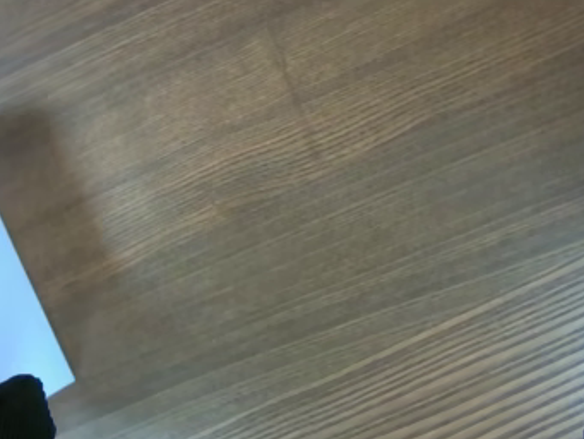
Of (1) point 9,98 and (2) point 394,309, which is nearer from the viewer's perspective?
(2) point 394,309

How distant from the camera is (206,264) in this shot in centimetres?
36.7

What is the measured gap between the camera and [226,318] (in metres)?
0.366

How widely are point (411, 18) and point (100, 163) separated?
0.743 ft

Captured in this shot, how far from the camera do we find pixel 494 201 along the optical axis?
0.349 meters

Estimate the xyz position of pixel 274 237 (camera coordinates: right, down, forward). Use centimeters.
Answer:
(-1.0, 1.1, 36.3)

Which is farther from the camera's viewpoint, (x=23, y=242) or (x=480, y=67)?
(x=23, y=242)

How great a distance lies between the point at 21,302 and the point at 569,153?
36.2 centimetres

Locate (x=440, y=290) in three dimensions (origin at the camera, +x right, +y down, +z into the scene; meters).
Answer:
(0.096, 0.045, 0.353)

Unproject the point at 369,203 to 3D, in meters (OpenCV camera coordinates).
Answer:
(0.050, -0.011, 0.357)

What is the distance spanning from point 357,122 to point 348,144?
0.051 feet

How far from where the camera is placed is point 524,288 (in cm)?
34.8

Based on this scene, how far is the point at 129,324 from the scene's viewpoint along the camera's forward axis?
372 millimetres

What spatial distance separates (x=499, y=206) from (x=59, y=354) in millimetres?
302

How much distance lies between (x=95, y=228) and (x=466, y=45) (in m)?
0.271

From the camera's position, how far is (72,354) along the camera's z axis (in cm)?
37.6

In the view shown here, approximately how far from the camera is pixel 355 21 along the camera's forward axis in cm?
35.7

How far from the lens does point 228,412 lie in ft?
1.202

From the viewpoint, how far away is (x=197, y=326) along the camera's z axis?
36.8 centimetres

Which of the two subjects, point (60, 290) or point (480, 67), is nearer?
point (480, 67)

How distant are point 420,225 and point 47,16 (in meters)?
0.286
